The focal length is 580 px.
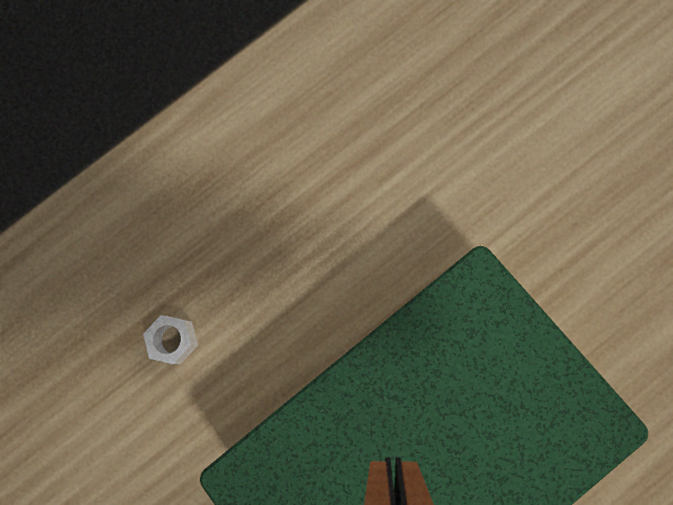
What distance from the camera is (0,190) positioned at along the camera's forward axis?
1267 millimetres

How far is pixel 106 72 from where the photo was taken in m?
1.294

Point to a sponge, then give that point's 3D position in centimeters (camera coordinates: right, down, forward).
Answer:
[443, 408], at (3.1, 4.5, 16.8)

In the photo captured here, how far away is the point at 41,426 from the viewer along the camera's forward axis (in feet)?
0.717

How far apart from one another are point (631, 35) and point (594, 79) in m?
0.023

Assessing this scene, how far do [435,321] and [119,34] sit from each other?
53.07 inches

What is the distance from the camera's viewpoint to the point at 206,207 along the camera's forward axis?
0.227 meters

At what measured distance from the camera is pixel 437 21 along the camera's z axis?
233 millimetres

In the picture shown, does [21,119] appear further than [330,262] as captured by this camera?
Yes

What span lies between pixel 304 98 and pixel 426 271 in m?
0.084

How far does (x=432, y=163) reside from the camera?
223mm

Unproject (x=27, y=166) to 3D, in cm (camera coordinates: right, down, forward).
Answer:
(-67.5, -18.8, 127.1)

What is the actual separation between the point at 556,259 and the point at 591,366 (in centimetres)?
5.5

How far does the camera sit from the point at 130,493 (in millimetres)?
211

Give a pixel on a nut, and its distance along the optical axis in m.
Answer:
[157,336], 0.215 m

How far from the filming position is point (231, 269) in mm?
222

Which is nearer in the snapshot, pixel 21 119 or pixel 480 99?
pixel 480 99

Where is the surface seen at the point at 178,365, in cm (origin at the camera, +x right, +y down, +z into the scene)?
(-5.9, 4.2, 21.8)

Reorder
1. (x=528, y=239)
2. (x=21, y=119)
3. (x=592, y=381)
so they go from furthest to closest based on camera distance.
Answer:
(x=21, y=119)
(x=528, y=239)
(x=592, y=381)
